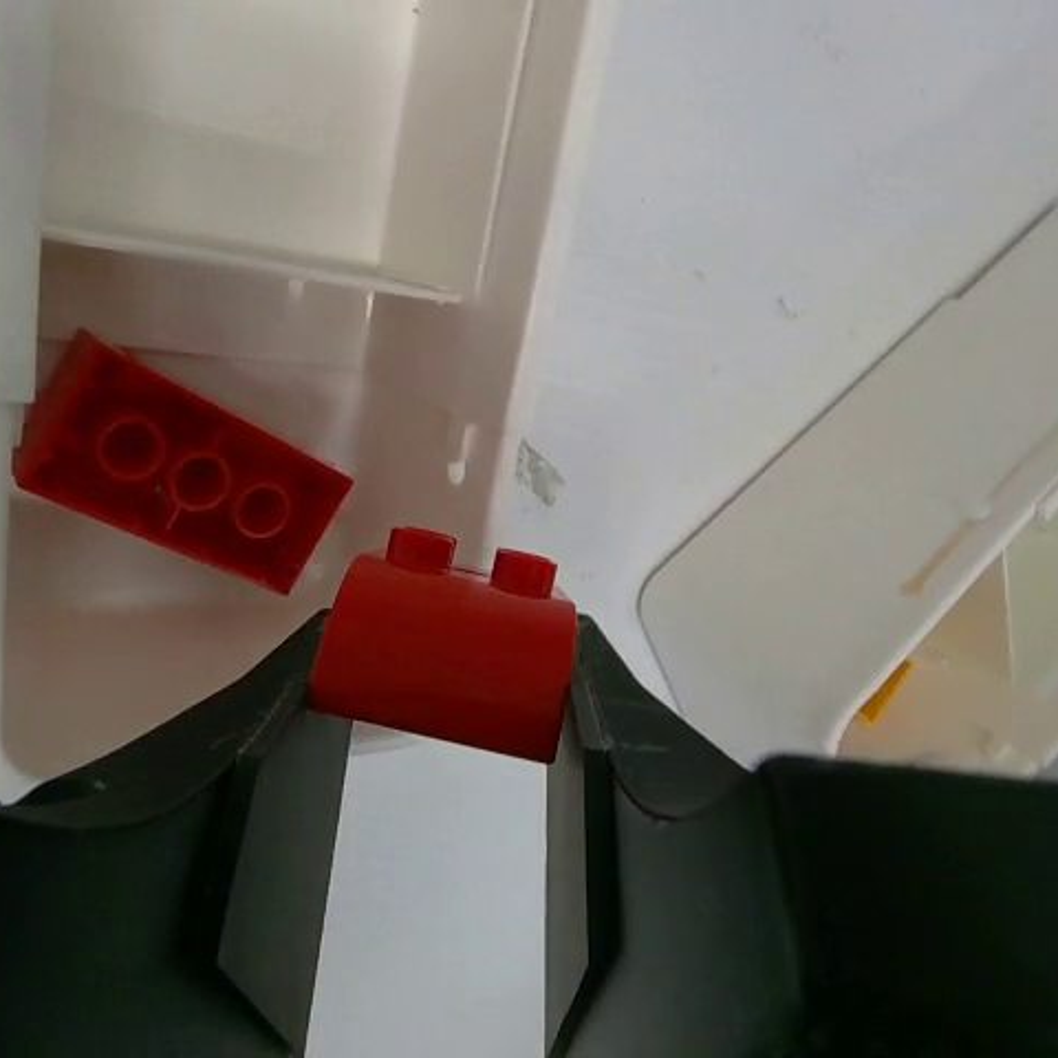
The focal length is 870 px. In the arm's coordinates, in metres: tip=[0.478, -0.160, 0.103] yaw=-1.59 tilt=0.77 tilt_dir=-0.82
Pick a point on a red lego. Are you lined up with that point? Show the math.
Red lego: pixel (124, 446)
Where the gripper would land if lowered vertically: (292, 532)
Error right in the picture ≈ -0.032 m
Error up in the picture ≈ 0.024 m
Picture right, in the arm's axes = (cos(yaw), sin(yaw)) = (cos(-1.59), sin(-1.59)) = (-0.019, -1.000)
Picture up, in the arm's axes = (-sin(yaw), cos(yaw)) = (1.000, -0.019)
Move = error right · picture right + error up · picture up = -0.032 · (-0.019, -1.000) + 0.024 · (1.000, -0.019) = (0.025, 0.032) m
New position = tip + move = (0.478, -0.160) + (0.025, 0.032) = (0.503, -0.128) m
Distance to move = √(0.025² + 0.032²) = 0.041 m
Lined up (within 0.02 m)? 0.041 ≥ 0.02, so no
